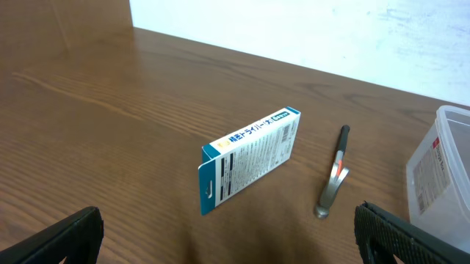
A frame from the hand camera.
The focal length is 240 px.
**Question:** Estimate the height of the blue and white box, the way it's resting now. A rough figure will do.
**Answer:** 8 centimetres

